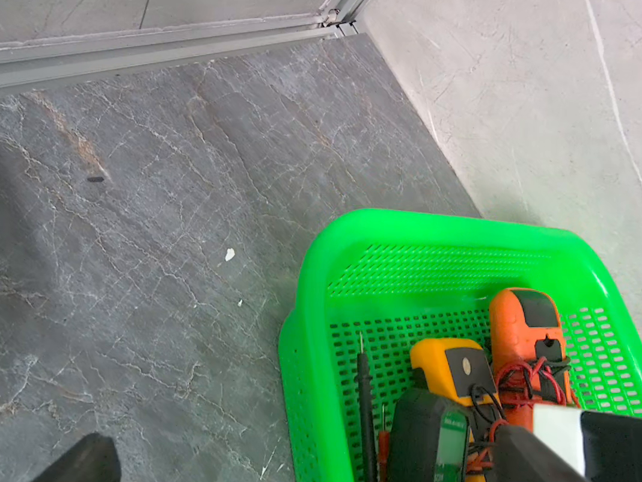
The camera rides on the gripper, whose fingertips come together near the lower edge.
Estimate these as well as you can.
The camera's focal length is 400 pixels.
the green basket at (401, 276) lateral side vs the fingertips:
Right.
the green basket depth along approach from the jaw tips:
8 inches.
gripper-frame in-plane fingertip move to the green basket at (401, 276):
Right: 3 inches, down: 3 inches.
